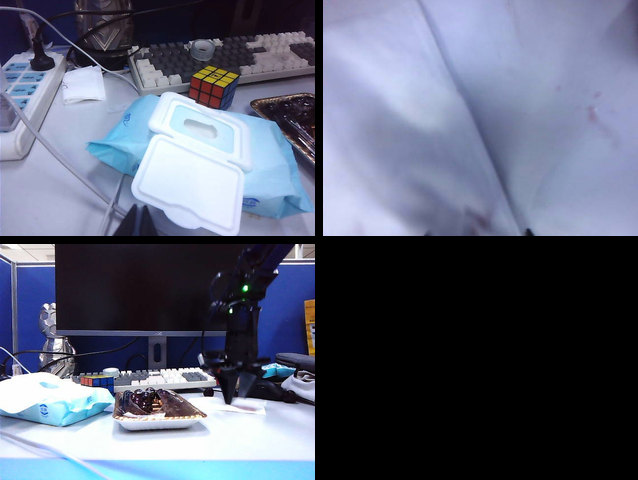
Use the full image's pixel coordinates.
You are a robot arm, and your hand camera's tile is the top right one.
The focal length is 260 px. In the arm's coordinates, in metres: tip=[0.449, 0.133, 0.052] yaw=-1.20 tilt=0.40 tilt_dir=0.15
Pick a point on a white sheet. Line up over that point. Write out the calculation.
White sheet: pixel (491, 128)
Going straight down, the gripper lands at: (481, 214)
Gap right in the picture ≈ 0.004 m
Gap up in the picture ≈ 0.037 m
Picture right, in the arm's axes = (cos(yaw), sin(yaw)) = (cos(-1.20), sin(-1.20)) = (0.362, -0.932)
Picture up, in the arm's axes = (-sin(yaw), cos(yaw)) = (0.932, 0.362)
Move = gap right × picture right + gap up × picture up = 0.004 × (0.362, -0.932) + 0.037 × (0.932, 0.362) = (0.036, 0.010) m
New position = tip + move = (0.449, 0.133) + (0.036, 0.010) = (0.485, 0.143) m
Distance to move = √(0.036² + 0.010²) = 0.037 m
Lined up to begin with (within 0.02 m)? 0.037 ≥ 0.02, so no
